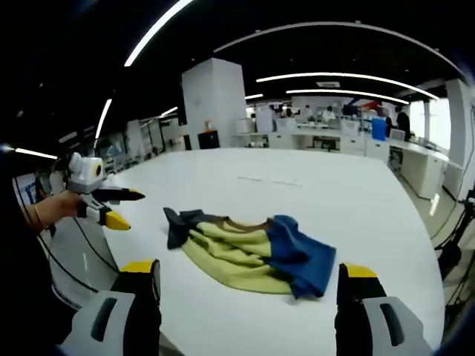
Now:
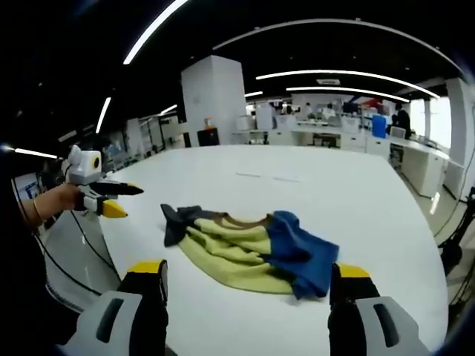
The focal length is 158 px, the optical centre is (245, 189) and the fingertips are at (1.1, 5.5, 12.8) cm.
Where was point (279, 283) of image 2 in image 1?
[279, 284]
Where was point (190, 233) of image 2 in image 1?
[192, 237]
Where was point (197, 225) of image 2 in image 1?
[199, 228]
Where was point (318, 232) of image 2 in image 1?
[316, 235]
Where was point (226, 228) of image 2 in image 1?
[228, 231]
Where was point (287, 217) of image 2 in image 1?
[287, 221]
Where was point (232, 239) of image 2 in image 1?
[234, 242]
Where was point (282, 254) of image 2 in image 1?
[281, 256]
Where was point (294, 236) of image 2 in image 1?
[293, 239]
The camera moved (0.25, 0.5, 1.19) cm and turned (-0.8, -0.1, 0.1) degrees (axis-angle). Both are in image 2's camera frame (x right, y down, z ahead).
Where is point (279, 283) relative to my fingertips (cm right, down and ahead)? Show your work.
Match in image 1: (279, 284)
Lens distortion: too large to triangulate
Depth ≈ 20.6 cm
Right of the camera ≈ 5.2 cm
Down from the camera ≈ 14.3 cm
Offset = (right, down, depth) − fingertips = (5.2, 14.3, 20.6) − (1.1, 5.5, 12.8) = (4.1, 8.8, 7.8) cm
Between the fingers? no
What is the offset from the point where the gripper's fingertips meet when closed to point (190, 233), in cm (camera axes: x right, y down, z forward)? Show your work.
Match in image 1: (192, 237)
Lens distortion: small
With the camera's turn undone = (192, 237) rotated by (0.8, 0.1, -0.1) degrees = (193, 235)
Shift in x = 193 − 190 = 3 px, too small to triangulate
Depth ≈ 32.9 cm
Right of the camera ≈ -12.3 cm
Down from the camera ≈ 9.9 cm
Offset = (right, down, depth) − fingertips = (-12.3, 9.9, 32.9) − (1.1, 5.5, 12.8) = (-13.4, 4.4, 20.1) cm
Between the fingers? no
